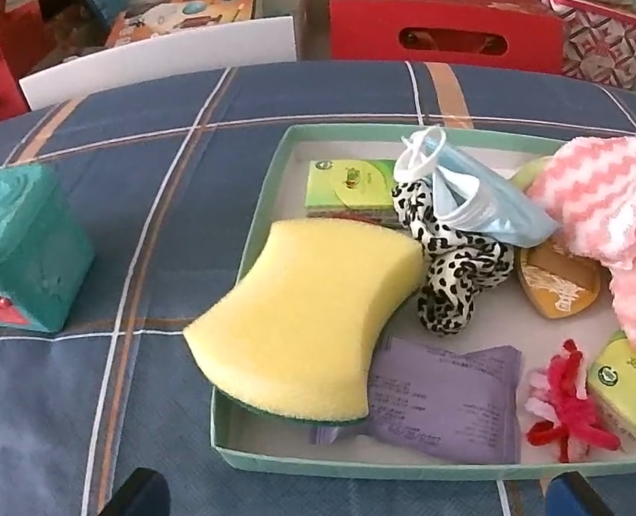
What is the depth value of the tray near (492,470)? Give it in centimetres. Around 14.2 cm.
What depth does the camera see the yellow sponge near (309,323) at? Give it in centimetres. Around 17.3 cm.
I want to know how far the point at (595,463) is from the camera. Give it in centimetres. Around 13.7 cm.
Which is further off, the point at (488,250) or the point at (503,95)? The point at (503,95).
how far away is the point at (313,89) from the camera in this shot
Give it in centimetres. Around 39.5 cm.
